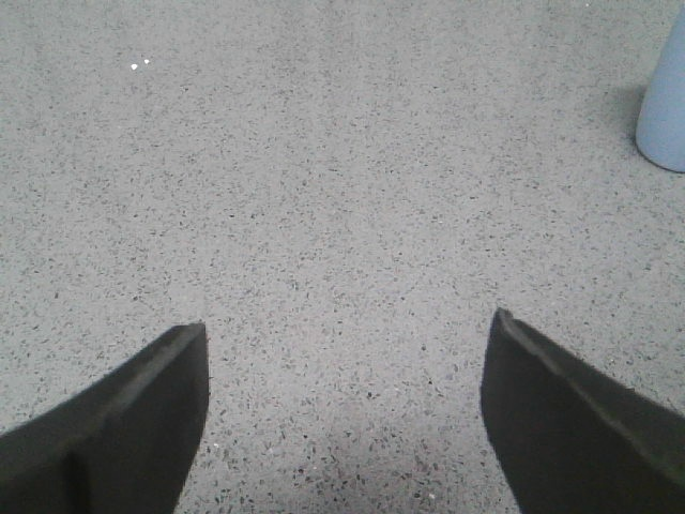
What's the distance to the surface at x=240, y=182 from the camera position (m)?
0.374 meters.
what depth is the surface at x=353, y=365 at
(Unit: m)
0.292 meters.
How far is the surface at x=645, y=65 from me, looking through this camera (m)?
0.440 meters.
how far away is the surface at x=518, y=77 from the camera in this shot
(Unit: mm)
436 millimeters.
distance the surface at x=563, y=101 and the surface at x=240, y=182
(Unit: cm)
26.0 centimeters.
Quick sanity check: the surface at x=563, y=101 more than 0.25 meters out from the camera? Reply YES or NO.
YES.
